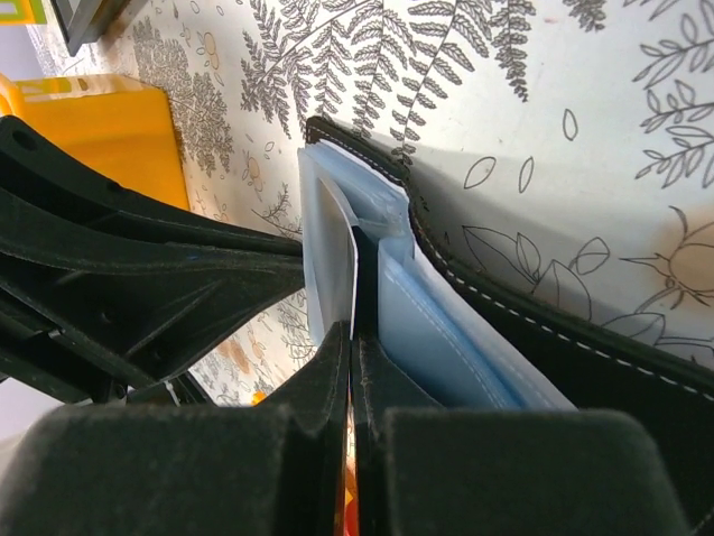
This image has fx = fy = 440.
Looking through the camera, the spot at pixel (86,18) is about 27 cm away.
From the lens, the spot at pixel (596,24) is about 8 cm away.
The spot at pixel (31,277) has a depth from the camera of 14 cm.
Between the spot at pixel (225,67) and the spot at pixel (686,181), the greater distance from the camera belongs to the spot at pixel (225,67).
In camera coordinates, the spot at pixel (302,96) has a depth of 16 cm.
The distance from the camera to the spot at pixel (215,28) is 20 cm.
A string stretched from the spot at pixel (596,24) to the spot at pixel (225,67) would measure 16 cm.
